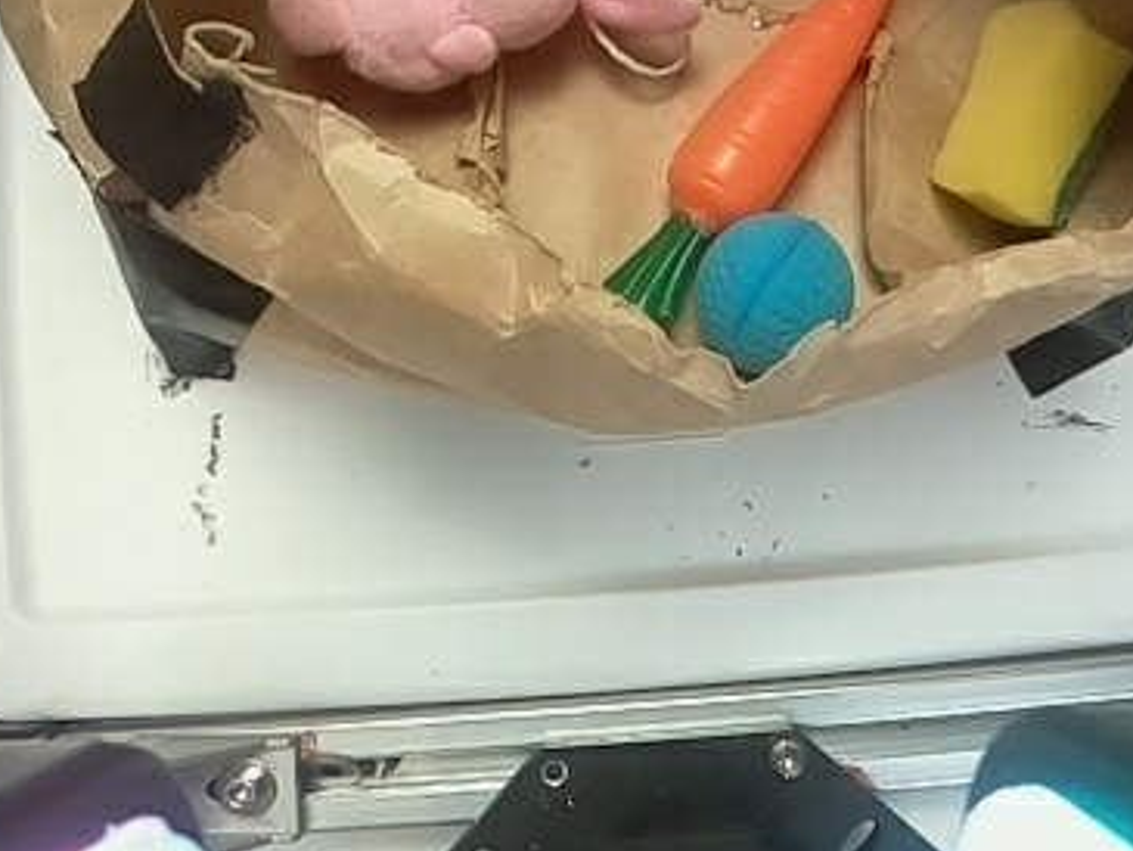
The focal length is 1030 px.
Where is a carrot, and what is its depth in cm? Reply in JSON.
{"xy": [740, 153], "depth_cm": 25.4}
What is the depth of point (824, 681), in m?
0.264
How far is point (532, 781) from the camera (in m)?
0.238
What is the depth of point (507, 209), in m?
0.272
